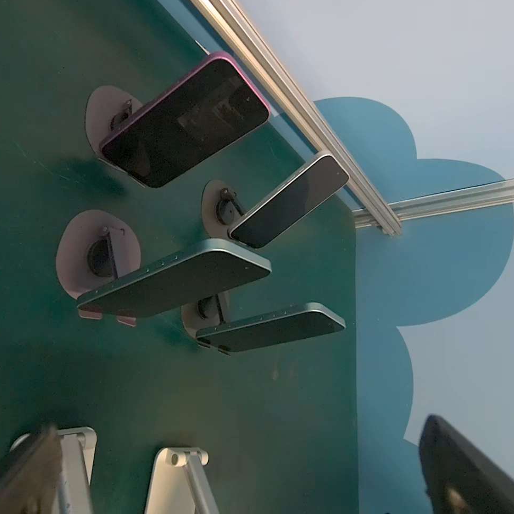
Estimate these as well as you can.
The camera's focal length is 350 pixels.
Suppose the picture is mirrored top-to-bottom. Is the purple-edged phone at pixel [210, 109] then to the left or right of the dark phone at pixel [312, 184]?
Left
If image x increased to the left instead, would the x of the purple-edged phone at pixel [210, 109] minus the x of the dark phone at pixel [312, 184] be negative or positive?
Positive
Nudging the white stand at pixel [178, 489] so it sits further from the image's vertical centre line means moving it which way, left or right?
Left
